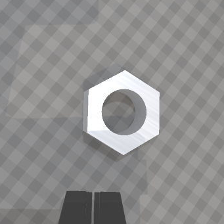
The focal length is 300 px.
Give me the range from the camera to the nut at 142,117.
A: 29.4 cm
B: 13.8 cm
B: 13.8 cm

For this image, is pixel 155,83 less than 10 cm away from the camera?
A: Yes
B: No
B: No

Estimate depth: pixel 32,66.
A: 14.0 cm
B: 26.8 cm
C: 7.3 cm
A: 14.0 cm

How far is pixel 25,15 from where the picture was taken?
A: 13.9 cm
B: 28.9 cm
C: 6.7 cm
A: 13.9 cm

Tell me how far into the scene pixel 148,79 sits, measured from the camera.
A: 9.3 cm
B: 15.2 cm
B: 15.2 cm

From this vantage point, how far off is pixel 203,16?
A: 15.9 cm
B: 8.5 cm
A: 15.9 cm

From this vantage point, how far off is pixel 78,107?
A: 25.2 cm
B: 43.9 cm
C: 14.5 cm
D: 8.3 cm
C: 14.5 cm

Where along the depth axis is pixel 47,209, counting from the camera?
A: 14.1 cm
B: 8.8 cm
A: 14.1 cm

